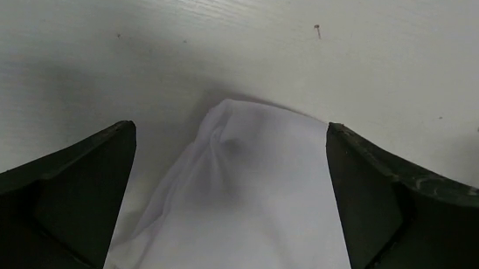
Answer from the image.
Is the cloth @ (239, 221) at a distance of less than 10 in from the tips of the gripper fingers? Reply YES or NO. -> YES
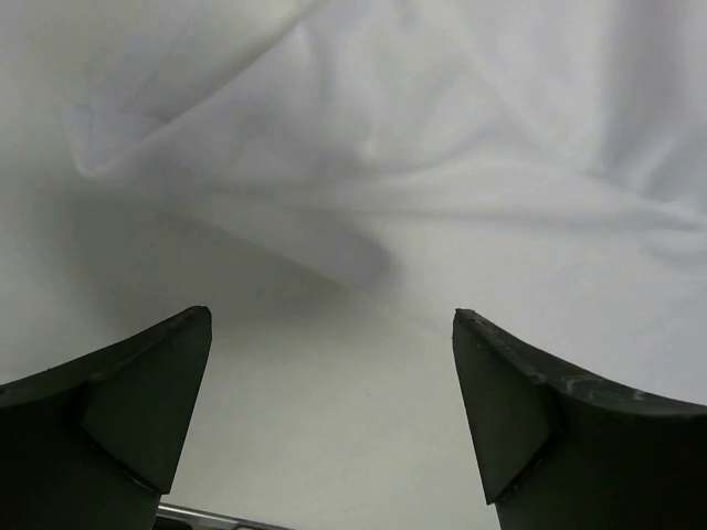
Is the cloth @ (494, 159) at a distance of less than 9 in from the tips of the gripper fingers? Reply YES or NO. -> YES
